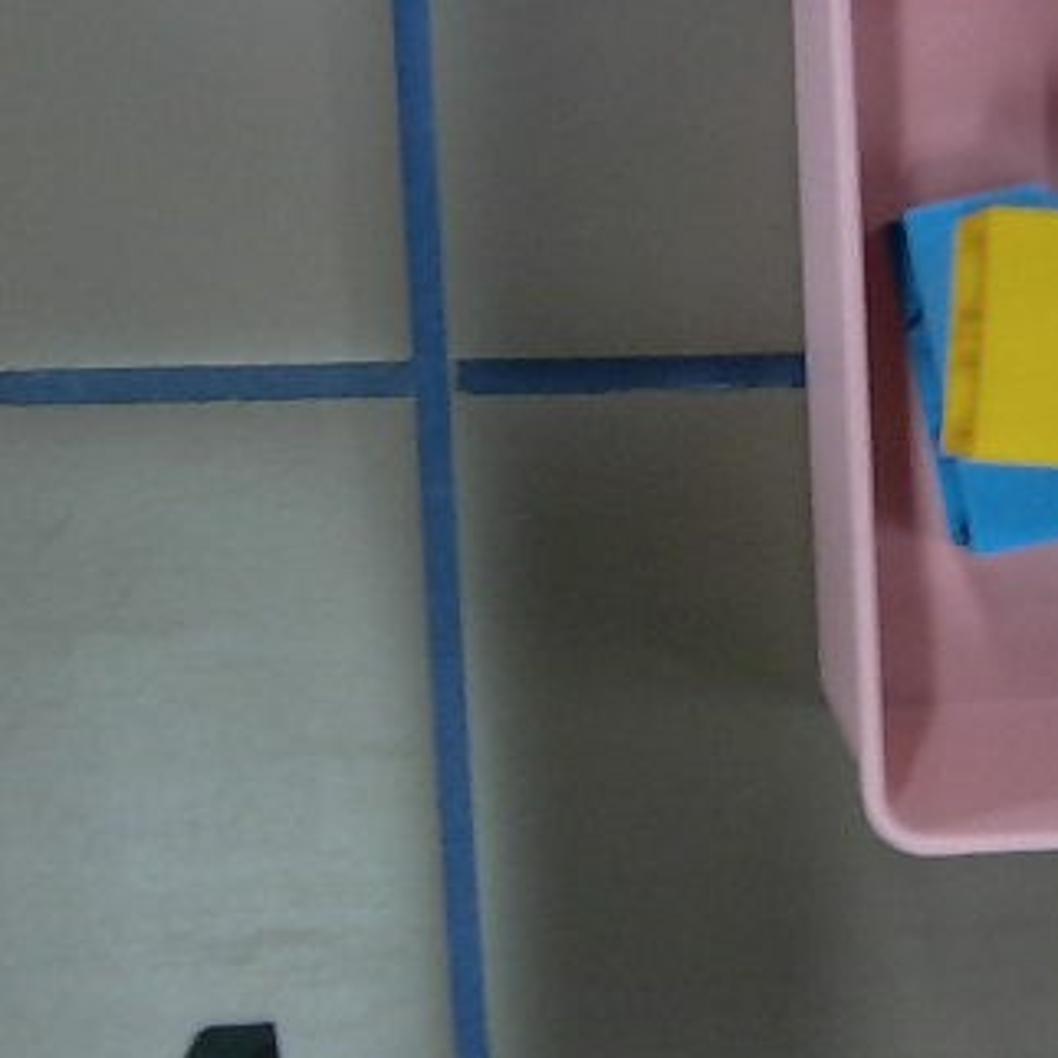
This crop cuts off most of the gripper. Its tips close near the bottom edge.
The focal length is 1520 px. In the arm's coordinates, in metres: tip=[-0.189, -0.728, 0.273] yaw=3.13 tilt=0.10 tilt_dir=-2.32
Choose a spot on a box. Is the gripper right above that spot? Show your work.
Box: pixel (846, 527)
Where the gripper would land: (628, 659)
Gap right in the picture ~ 0.048 m
Gap up in the picture ~ 0.042 m
Picture right, in the arm's axes = (cos(yaw), sin(yaw)) = (cos(3.13), sin(3.13)) = (-1.000, 0.012)
Picture up, in the arm's axes = (-sin(yaw), cos(yaw)) = (-0.012, -1.000)
Move = gap right * picture right + gap up * picture up = 0.048 * (-1.000, 0.012) + 0.042 * (-0.012, -1.000) = (-0.049, -0.041) m
Target = tip + move = (-0.189, -0.728) + (-0.049, -0.041) = (-0.238, -0.769) m
Distance to move = sqrt((-0.049)**2 + (-0.041)**2) = 0.064 m
Lined up (within 0.02 m)? 0.064 >= 0.02, so no
